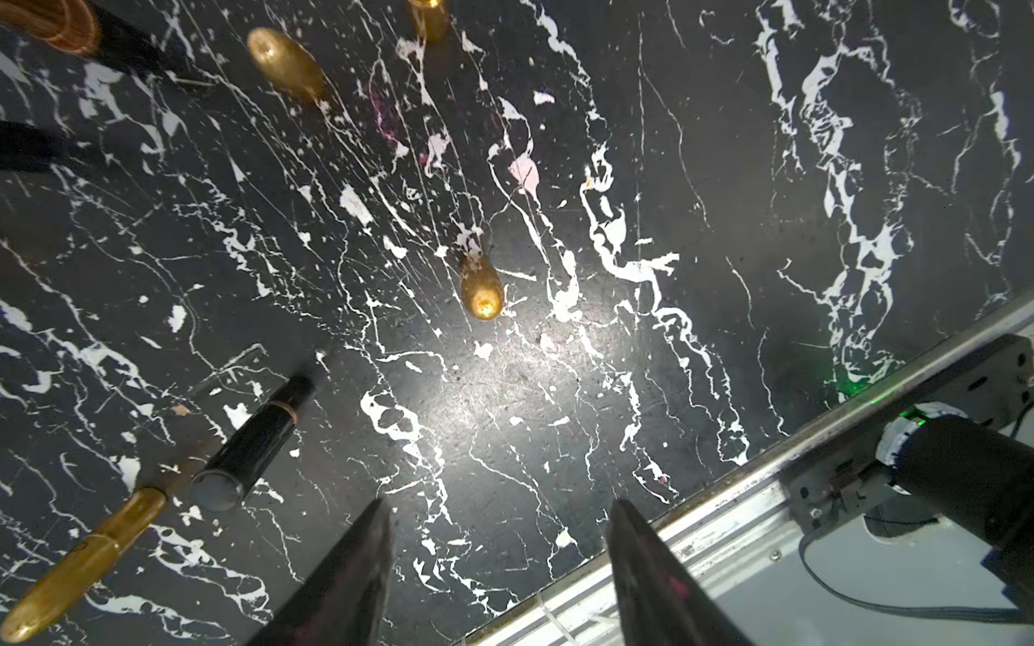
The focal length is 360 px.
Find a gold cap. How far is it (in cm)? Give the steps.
Pixel: (288, 65)
Opposite edges: (271, 82), (301, 47)
Size in the image = √((301 - 271)² + (82 - 47)²) = 46 px
Actual size ≈ 1.9 cm
Distance = focal length × actual size / size in the image = 360 × 1.9 / 46 = 14.9 cm
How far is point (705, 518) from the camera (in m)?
0.28
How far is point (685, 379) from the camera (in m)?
0.24
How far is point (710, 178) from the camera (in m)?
0.21
